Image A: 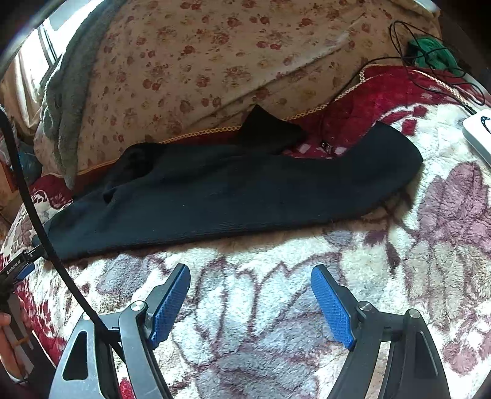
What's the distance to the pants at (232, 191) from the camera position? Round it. 8 in.
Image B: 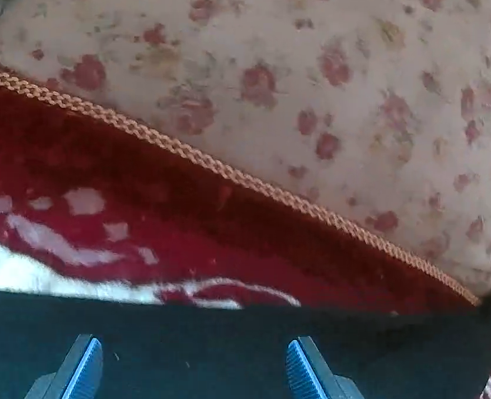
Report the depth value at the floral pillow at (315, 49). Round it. 9 in.
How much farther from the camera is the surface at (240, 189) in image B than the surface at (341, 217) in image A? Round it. 4 in.
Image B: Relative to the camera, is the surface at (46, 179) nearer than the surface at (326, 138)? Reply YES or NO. YES.
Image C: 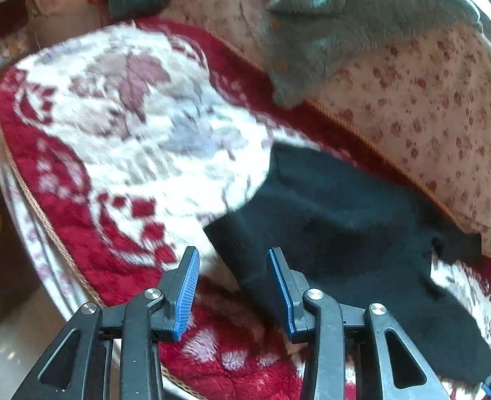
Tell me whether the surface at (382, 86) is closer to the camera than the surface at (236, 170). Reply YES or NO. NO.
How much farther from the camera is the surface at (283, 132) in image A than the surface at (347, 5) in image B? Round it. 2 in.
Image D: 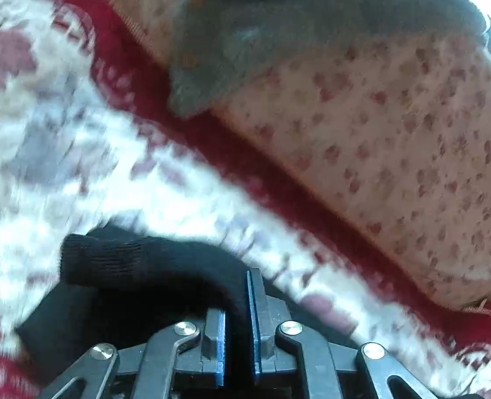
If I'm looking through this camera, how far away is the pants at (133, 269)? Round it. 4 in.
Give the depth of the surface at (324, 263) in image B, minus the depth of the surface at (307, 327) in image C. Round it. 8 in.
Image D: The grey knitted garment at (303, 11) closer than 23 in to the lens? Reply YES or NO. YES.
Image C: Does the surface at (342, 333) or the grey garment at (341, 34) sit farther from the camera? The grey garment at (341, 34).
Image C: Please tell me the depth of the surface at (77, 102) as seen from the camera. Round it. 9 in.
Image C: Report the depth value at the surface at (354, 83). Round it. 15 in.
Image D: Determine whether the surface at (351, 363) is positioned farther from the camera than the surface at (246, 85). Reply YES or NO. NO.
